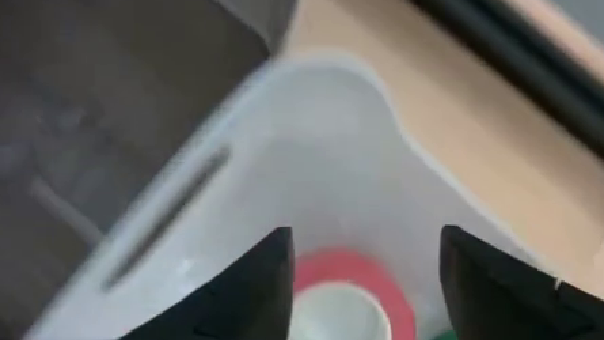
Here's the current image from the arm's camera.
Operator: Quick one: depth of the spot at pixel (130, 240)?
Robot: 19.0 cm.
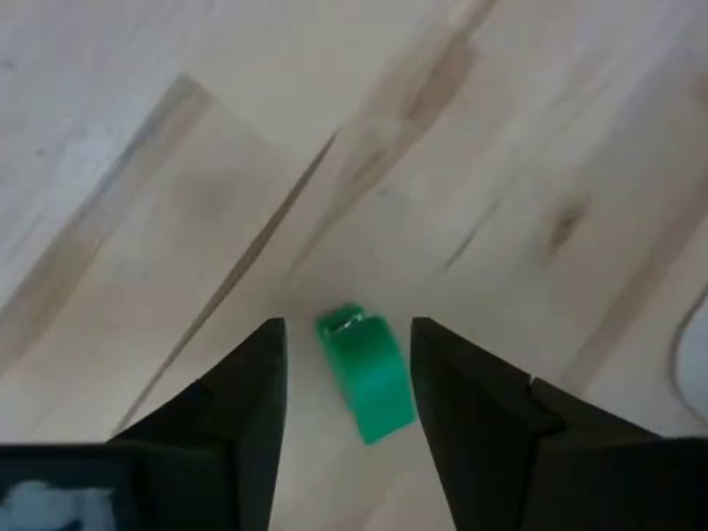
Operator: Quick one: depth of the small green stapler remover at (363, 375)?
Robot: 13.1 cm.
